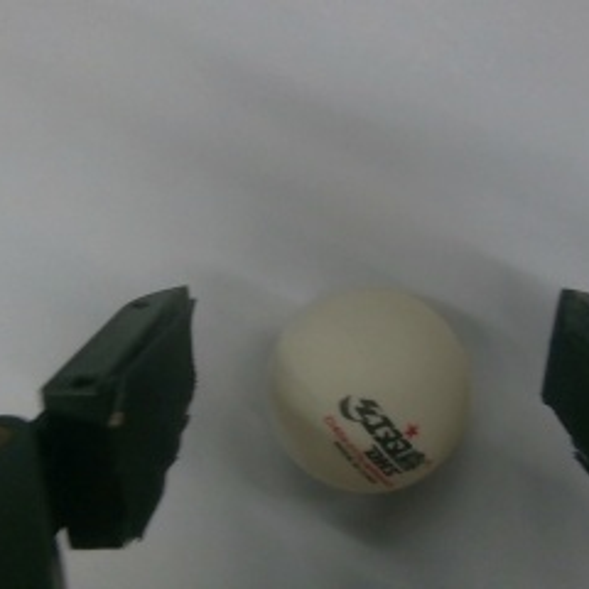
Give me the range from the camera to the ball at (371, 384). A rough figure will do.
It's about 4 inches away.
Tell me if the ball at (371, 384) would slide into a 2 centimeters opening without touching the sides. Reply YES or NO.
NO
